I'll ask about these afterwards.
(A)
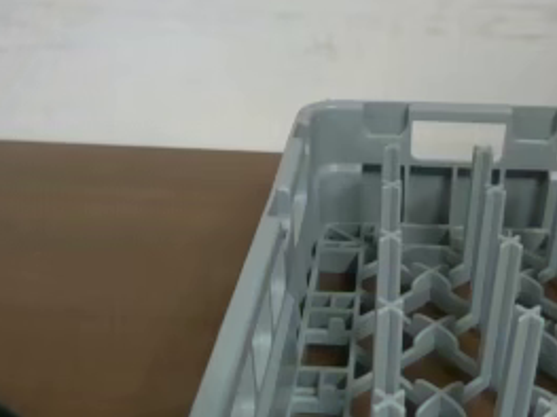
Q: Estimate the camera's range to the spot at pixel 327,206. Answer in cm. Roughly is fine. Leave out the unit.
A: 46
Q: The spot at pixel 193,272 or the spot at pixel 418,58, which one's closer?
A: spot at pixel 193,272
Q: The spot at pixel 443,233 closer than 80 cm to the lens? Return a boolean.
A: True
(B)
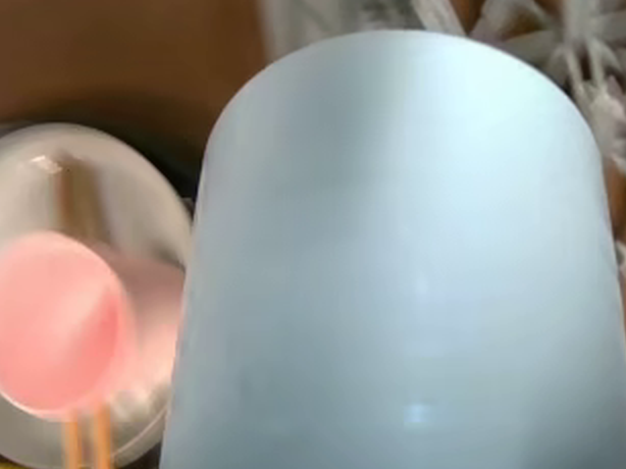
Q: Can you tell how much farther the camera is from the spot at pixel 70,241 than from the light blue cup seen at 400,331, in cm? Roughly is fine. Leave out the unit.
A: 22
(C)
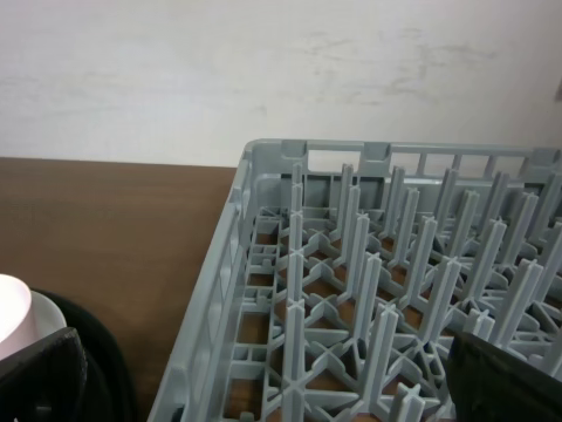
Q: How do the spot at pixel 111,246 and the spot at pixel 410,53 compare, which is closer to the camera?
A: spot at pixel 111,246
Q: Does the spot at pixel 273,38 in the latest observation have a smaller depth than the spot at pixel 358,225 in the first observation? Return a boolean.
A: False
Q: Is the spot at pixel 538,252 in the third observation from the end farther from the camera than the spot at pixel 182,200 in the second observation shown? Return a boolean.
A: True
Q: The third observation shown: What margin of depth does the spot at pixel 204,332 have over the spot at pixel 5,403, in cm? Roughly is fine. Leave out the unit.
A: 15
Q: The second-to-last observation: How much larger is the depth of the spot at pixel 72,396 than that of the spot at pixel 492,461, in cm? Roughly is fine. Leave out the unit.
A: 23
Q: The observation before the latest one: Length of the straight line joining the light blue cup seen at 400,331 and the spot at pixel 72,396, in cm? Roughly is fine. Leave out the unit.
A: 25
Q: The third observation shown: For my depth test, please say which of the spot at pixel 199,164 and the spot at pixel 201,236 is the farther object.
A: spot at pixel 199,164
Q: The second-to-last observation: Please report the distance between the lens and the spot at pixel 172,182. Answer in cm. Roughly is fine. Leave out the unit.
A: 37
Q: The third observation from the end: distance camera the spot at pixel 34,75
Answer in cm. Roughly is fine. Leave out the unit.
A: 66
